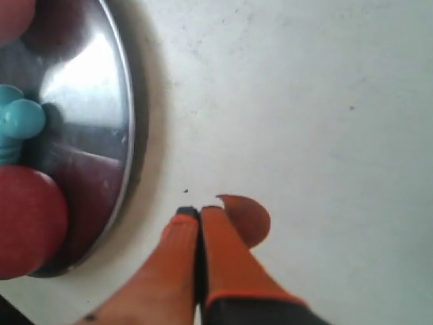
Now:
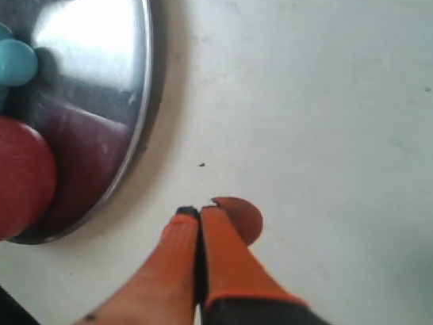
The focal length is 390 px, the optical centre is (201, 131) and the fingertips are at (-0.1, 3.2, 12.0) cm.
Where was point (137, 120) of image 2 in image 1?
[127, 155]
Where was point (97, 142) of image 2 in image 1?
[99, 179]
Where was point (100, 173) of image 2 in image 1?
[104, 206]
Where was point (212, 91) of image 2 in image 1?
[187, 126]
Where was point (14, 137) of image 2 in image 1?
[28, 182]
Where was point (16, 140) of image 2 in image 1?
[29, 185]
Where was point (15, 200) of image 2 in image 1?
[32, 238]
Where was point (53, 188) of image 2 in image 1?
[65, 224]
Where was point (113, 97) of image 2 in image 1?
[108, 139]
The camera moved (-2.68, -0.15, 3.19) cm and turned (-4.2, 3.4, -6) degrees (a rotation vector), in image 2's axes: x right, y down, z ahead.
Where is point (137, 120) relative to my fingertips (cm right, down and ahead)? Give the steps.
In image 1: (127, 155)
Lens distortion: small
Without the rotation = (127, 155) rotated by (4.2, -3.4, 6) degrees = (102, 117)
Disparity in x = 102 - 137 = -35 px
Pixels from centre = 102 - 201 = -99 px
Depth = (focal length * move right - pixels from centre * move ahead) / disparity = (390 * (-2.68) - (-99) * 3.19) / (-35) = (-1045.2 - (-315.81)) / (-35) = -729.39 / (-35) = 20.8 cm
Right of the camera = (x - centre x) * depth / focal length = (137 - 201) * 20.8 / 390 = -3.4 cm
Down from the camera = (y - centre y) * depth / focal length = (120 - 131) * 20.8 / 390 = -0.6 cm
From the fingertips = (right, down, depth) - fingertips = (-3.4, -0.6, 20.8) - (-0.1, 3.2, 12.0) = (-3.3, -3.8, 8.8) cm
Between the fingers? no
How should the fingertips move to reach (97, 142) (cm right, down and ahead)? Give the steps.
In image 1: (99, 179)
Lens distortion: small
Without the rotation = (99, 179) rotated by (4.2, -3.4, 6) degrees = (71, 139)
Disparity in x = 71 - 97 = -26 px
Pixels from centre = 71 - 201 = -130 px
Depth = (focal length * move right - pixels from centre * move ahead) / disparity = (390 * (-2.68) - (-130) * 3.19) / (-26) = (-1045.2 - (-414.7)) / (-26) = -630.5 / (-26) = 24.2 cm
Right of the camera = (x - centre x) * depth / focal length = (97 - 201) * 24.2 / 390 = -6.5 cm
Down from the camera = (y - centre y) * depth / focal length = (142 - 131) * 24.2 / 390 = 0.7 cm
From the fingertips = (right, down, depth) - fingertips = (-6.5, 0.7, 24.2) - (-0.1, 3.2, 12.0) = (-6.4, -2.5, 12.2) cm
Between the fingers? no
